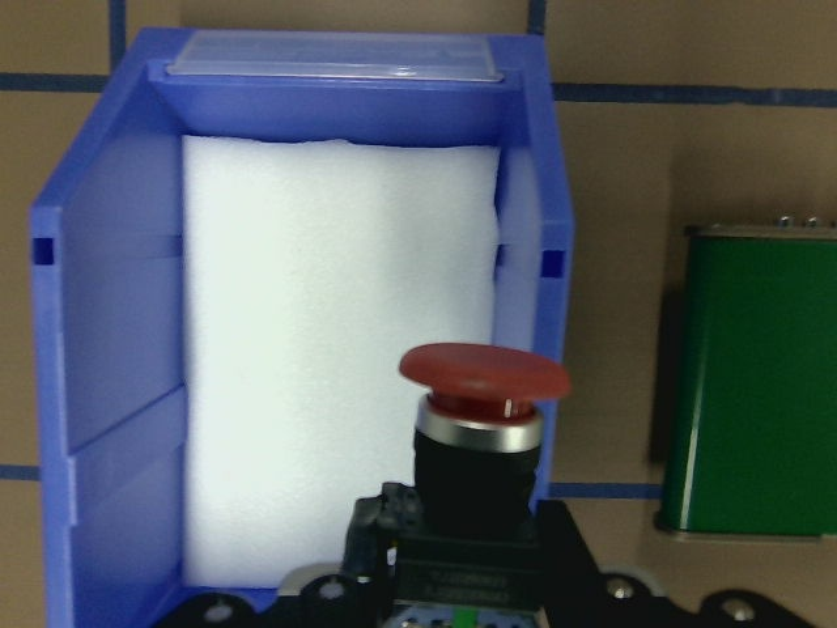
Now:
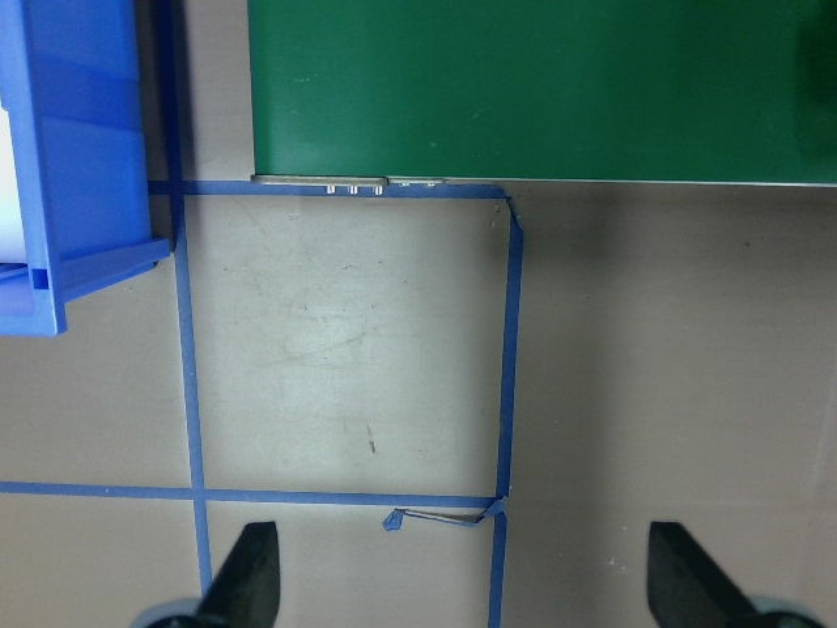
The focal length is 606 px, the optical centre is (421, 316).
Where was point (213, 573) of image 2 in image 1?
out of view
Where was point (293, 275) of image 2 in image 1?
hidden
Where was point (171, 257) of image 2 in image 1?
hidden
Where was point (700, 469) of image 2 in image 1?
out of view
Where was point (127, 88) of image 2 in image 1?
hidden
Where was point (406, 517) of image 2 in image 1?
out of view
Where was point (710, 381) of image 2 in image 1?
out of view
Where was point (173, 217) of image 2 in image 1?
hidden
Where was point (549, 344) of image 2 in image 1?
out of view
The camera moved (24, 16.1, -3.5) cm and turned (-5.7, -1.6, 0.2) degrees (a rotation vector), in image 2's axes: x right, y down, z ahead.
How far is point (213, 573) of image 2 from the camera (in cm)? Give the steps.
Match in image 1: out of view, so can't triangulate
Estimated depth ≈ 50.0 cm
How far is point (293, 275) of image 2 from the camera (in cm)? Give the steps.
Match in image 1: hidden, so can't triangulate
Estimated depth ≈ 44.1 cm
